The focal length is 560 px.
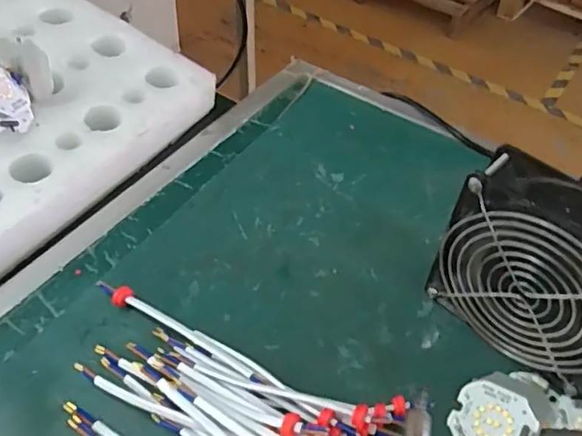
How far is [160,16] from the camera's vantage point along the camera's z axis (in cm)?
74.1

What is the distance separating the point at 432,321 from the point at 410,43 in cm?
191.6

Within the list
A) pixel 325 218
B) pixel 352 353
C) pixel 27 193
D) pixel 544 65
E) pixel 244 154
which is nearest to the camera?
pixel 352 353

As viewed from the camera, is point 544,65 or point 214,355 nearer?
point 214,355

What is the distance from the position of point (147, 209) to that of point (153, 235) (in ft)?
0.087

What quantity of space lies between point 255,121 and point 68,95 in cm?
15.6

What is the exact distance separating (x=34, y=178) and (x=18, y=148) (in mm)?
33

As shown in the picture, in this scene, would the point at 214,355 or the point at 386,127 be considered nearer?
the point at 214,355

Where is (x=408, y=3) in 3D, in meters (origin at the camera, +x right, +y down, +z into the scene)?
(0.456, -0.833, 2.144)

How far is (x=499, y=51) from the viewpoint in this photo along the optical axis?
6.662 feet

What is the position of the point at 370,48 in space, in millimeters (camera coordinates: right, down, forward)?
(292, -620, 2032)

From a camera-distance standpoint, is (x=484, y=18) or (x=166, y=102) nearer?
(x=166, y=102)

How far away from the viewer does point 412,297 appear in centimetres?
38.9

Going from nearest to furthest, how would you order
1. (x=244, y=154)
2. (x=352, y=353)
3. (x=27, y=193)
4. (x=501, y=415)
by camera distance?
(x=501, y=415)
(x=352, y=353)
(x=27, y=193)
(x=244, y=154)

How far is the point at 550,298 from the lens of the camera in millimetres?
311

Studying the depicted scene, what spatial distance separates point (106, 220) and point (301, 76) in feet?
0.814

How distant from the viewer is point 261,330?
0.368 m

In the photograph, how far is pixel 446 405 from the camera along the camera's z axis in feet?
1.104

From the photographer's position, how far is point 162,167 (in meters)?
0.468

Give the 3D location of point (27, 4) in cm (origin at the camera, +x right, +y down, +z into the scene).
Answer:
(-23.7, -19.3, 52.1)

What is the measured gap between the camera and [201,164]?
0.472 m

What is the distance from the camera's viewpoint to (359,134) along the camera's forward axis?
1.685ft

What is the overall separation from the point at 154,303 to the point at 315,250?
12.0 cm
